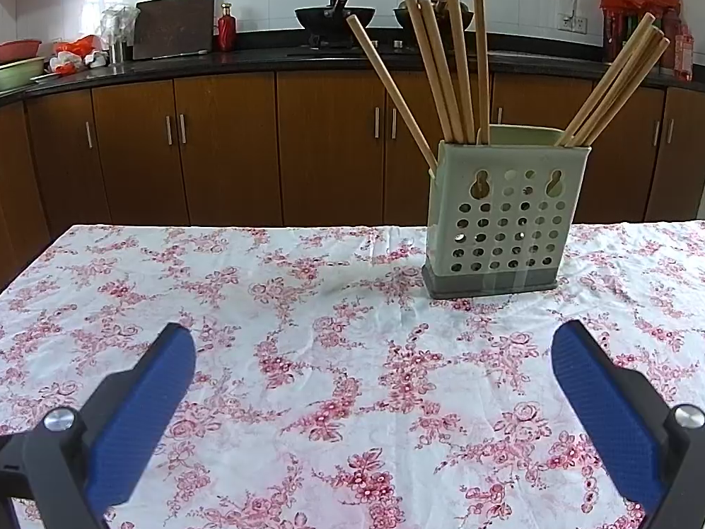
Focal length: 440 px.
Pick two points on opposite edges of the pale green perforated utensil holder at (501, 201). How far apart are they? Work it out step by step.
True size ≈ 15.4 cm
Edges: (498, 293), (514, 126)
Apparent size = √((514 - 498)² + (293 - 126)²) = 168 px
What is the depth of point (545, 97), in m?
1.478
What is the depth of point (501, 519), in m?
0.181
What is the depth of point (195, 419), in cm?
24.0
